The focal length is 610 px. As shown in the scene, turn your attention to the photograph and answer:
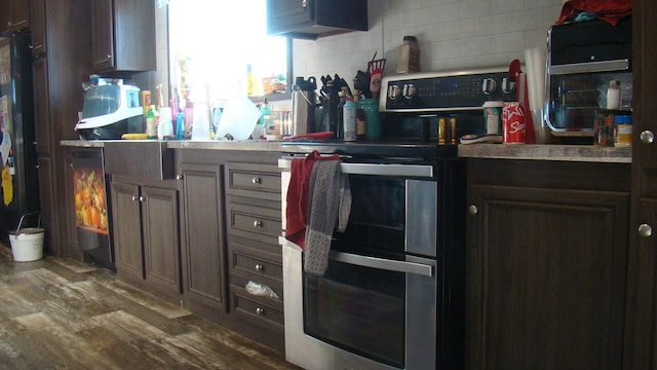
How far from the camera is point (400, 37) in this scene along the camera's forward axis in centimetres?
271

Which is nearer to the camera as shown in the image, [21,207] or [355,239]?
[355,239]

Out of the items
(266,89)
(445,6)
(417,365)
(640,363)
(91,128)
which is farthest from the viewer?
(91,128)

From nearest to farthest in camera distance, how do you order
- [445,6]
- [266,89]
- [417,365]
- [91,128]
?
[417,365] → [445,6] → [266,89] → [91,128]

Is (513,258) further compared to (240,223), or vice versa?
(240,223)

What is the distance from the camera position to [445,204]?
1.87 meters

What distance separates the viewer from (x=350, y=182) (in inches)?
84.2

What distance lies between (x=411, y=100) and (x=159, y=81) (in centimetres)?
260

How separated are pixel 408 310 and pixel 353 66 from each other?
4.54 ft

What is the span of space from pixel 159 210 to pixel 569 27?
91.7 inches

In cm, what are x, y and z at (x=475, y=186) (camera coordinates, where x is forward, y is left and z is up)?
(187, -46, 0)

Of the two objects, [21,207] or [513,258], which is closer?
[513,258]

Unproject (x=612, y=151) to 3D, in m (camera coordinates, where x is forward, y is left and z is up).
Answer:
(1.54, -0.72, 0.08)

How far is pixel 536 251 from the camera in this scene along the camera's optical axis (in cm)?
174

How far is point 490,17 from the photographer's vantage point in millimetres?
2387

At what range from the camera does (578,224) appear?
5.42 ft

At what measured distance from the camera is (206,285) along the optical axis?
3.01 m

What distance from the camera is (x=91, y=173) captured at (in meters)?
4.12

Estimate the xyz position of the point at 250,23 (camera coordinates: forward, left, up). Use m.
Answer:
(3.71, 0.47, 0.99)

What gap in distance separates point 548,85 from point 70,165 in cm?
379

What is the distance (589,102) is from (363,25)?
4.23 ft

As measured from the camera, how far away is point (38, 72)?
4770mm

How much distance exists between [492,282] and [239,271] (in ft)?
4.30
